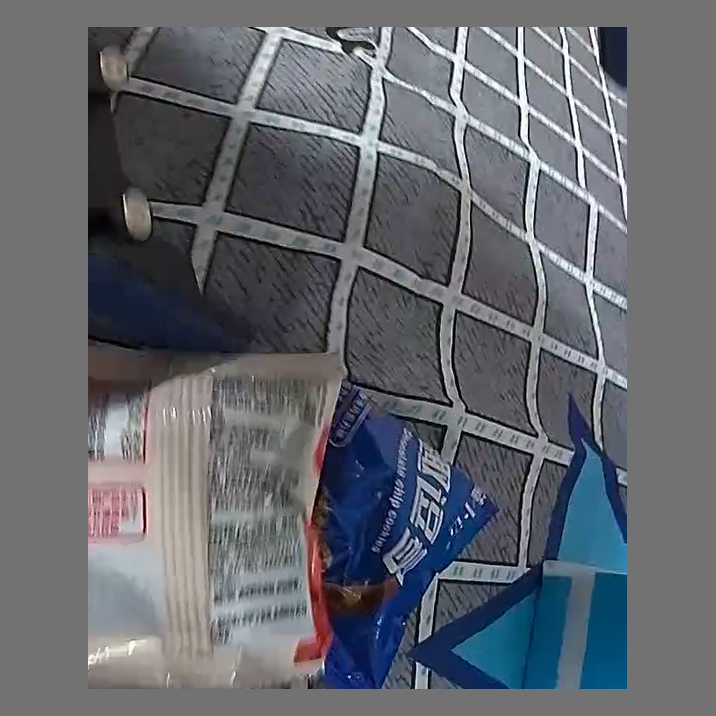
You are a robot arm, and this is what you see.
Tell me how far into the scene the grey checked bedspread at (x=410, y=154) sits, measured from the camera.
169 mm
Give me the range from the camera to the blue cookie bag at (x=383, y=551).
114 mm
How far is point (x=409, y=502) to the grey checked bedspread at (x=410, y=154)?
112 mm
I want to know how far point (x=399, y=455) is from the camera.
123 mm
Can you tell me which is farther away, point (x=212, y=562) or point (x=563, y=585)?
Point (x=563, y=585)
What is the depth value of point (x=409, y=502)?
120 mm
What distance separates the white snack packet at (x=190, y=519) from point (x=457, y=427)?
89 mm
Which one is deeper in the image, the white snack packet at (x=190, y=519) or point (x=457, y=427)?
Point (x=457, y=427)
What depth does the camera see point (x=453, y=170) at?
182 mm
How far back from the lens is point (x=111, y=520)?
87 mm
